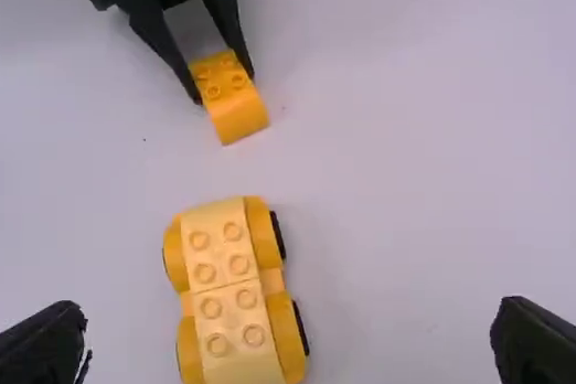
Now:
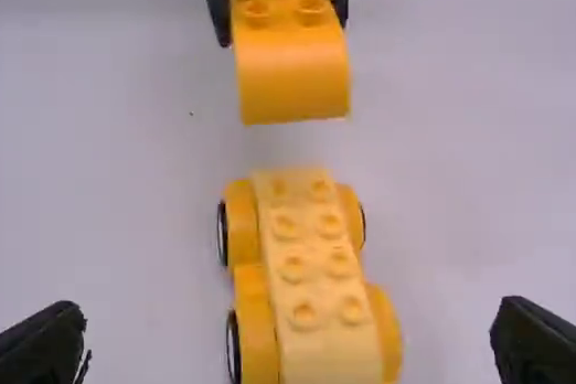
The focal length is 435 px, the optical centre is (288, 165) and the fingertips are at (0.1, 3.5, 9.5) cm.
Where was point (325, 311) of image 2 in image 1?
[233, 339]
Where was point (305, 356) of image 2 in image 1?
[218, 373]
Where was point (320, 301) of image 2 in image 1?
[229, 332]
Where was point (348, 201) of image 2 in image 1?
[260, 231]
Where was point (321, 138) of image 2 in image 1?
[251, 151]
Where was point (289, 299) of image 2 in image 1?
[206, 333]
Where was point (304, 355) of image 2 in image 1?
[218, 372]
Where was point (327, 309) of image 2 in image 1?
[234, 337]
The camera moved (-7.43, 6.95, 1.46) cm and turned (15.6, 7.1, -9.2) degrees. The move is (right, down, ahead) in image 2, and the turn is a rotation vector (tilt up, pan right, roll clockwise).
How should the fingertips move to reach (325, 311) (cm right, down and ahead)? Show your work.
Same point in image 1: (233, 339)
Lens distortion: small
Without the rotation = (233, 339) rotated by (-15.6, -7.1, 9.2) degrees = (119, 487)
Shift in x = 119 - 325 = -206 px
Pixels from centre = 119 - 288 = -169 px
Depth = (focal length * move right - pixels from centre * move ahead) / shift = (435 * (-7.43) - (-169) * 1.46) / (-206) = (-3232.05 - (-246.74)) / (-206) = -2985.31 / (-206) = 14.5 cm
Right of the camera = (x - centre x) * depth / focal length = (325 - 288) * 14.5 / 435 = 1.2 cm
Down from the camera = (y - centre y) * depth / focal length = (311 - 165) * 14.5 / 435 = 4.9 cm
Offset = (right, down, depth) - fingertips = (1.2, 4.9, 14.5) - (0.1, 3.5, 9.5) = (1.1, 1.4, 5.0) cm
Between the fingers? no
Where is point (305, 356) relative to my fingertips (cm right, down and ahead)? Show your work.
Same point in image 1: (218, 373)
Lens distortion: small
Without the rotation = (218, 373) rotated by (-15.6, -7.1, 9.2) degrees = (90, 533)
Shift in x = 90 - 305 = -215 px
Pixels from centre = 90 - 288 = -198 px
Depth = (focal length * move right - pixels from centre * move ahead) / shift = (435 * (-7.43) - (-198) * 1.46) / (-215) = (-3232.05 - (-289.08)) / (-215) = -2942.97 / (-215) = 13.7 cm
Right of the camera = (x - centre x) * depth / focal length = (305 - 288) * 13.7 / 435 = 0.5 cm
Down from the camera = (y - centre y) * depth / focal length = (356 - 165) * 13.7 / 435 = 6.0 cm
Offset = (right, down, depth) - fingertips = (0.5, 6.0, 13.7) - (0.1, 3.5, 9.5) = (0.4, 2.5, 4.2) cm
Between the fingers? no
